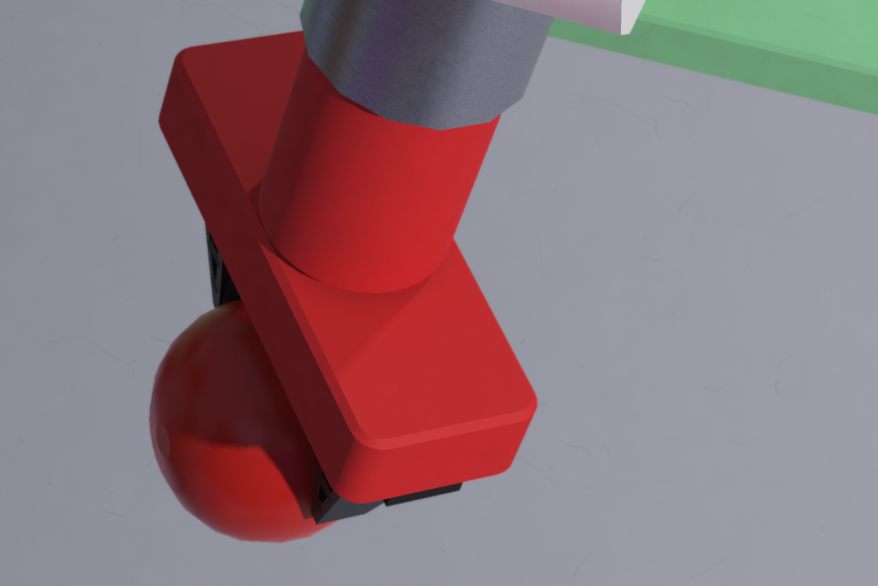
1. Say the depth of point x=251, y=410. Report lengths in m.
about 0.854 meters
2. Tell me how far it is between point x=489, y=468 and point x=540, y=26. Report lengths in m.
about 0.127 meters
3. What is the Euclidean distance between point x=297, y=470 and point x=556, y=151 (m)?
about 1.467 meters
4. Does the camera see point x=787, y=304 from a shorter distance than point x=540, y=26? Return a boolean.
false
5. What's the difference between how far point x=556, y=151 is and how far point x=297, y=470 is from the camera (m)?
about 1.454 meters
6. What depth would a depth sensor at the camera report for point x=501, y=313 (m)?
about 2.240 meters
